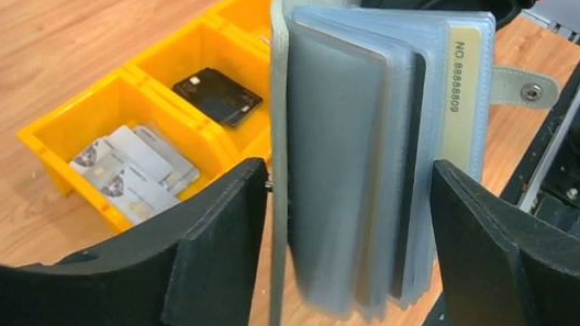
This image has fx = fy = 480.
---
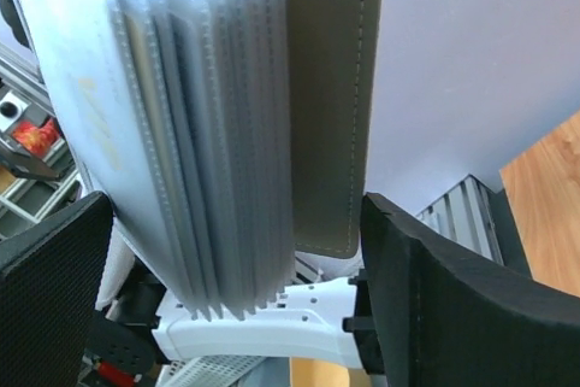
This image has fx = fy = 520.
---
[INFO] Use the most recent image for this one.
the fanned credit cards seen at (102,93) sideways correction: Left: 3 centimetres
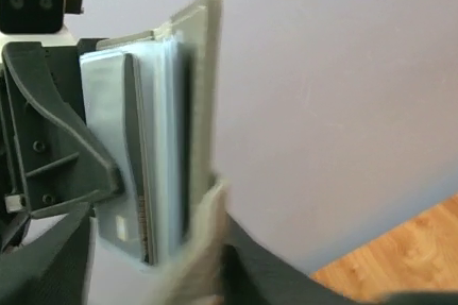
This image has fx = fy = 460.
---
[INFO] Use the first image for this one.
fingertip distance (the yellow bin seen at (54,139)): 43 centimetres
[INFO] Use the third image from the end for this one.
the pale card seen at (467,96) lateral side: Right
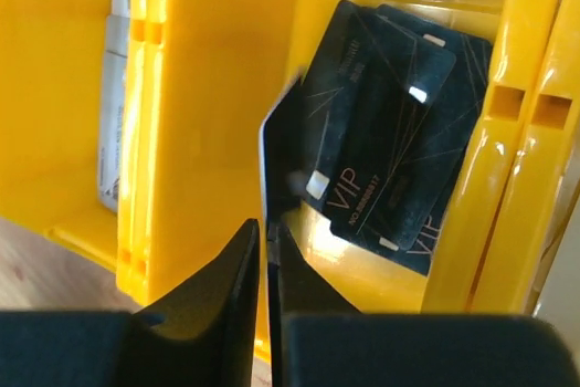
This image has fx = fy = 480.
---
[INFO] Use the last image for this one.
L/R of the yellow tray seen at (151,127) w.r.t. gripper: Left
